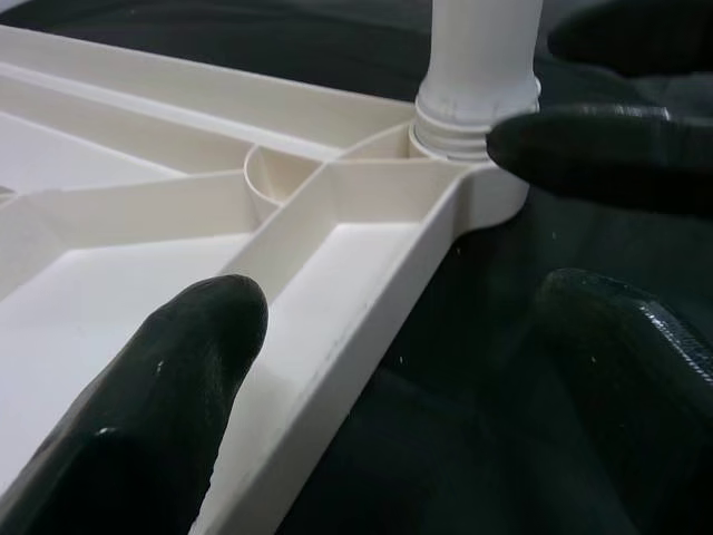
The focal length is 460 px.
1. What is the distance between the camera and the spot at pixel 416,372?
Options: 13.9 cm | 8.2 cm
13.9 cm
2. Quick one: how much further out is the spot at pixel 211,145 than the spot at pixel 489,176?
Options: 5.2 cm | 3.4 cm
5.2 cm
3. The spot at pixel 622,262 is how far from the spot at pixel 416,372?
Options: 22.3 cm | 13.9 cm | 5.4 cm | 8.7 cm
8.7 cm
4. Find the distance between the spot at pixel 328,120 and the camera.
Options: 11.5 cm | 3.5 cm | 6.4 cm | 20.7 cm
20.7 cm
5. Looking at this photo, what's the depth of the spot at pixel 173,207?
Options: 10.7 cm | 6.0 cm | 3.4 cm | 19.1 cm
19.1 cm
6. I want to know how far the spot at pixel 440,408 is from the camera.
Options: 27.9 cm | 12.9 cm
12.9 cm
